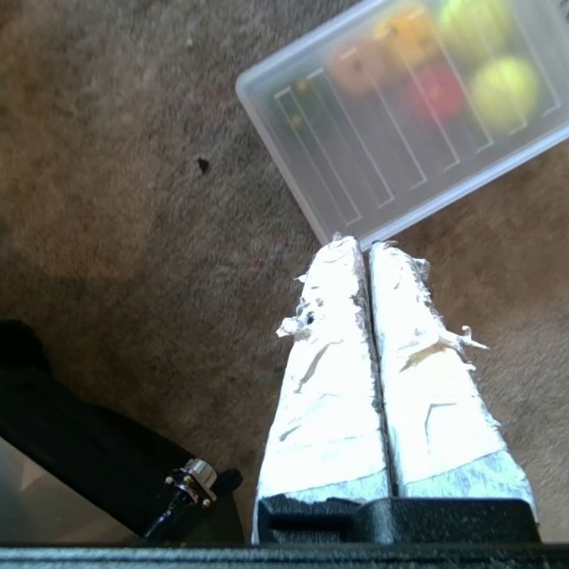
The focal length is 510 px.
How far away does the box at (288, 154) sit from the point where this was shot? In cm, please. 44.6
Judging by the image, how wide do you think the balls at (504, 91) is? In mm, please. 58
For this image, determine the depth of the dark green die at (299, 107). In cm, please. 45.0
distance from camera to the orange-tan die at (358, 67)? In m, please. 0.452
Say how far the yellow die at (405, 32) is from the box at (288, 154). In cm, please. 15.1
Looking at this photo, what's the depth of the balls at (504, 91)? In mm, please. 449
